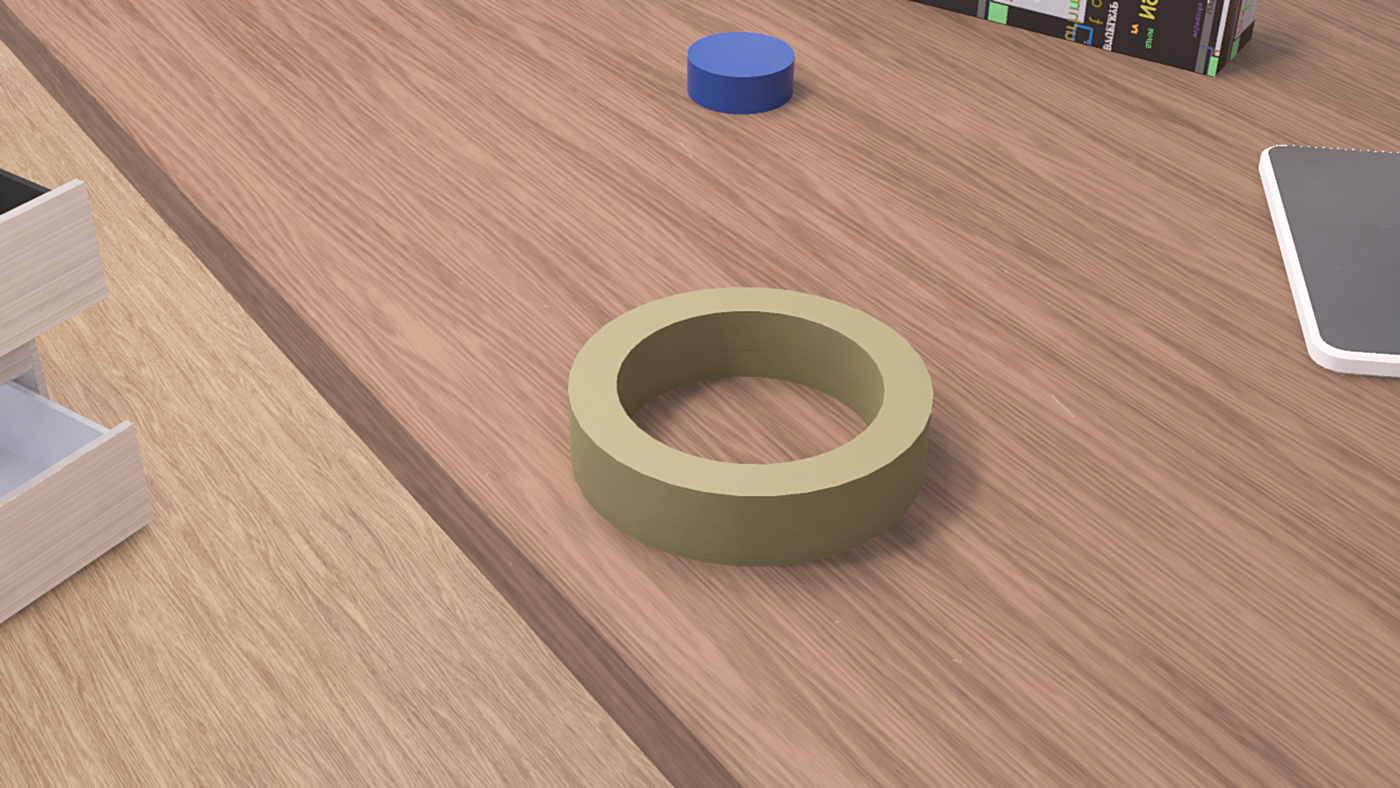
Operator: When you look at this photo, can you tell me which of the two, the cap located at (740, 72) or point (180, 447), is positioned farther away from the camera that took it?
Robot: point (180, 447)
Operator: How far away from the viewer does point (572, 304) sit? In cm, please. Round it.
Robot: approx. 58cm
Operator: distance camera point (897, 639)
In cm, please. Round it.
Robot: approx. 45cm
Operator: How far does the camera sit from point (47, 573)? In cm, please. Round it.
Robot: approx. 183cm
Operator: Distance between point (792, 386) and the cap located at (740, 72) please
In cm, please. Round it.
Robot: approx. 19cm
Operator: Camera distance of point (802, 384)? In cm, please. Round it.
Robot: approx. 55cm
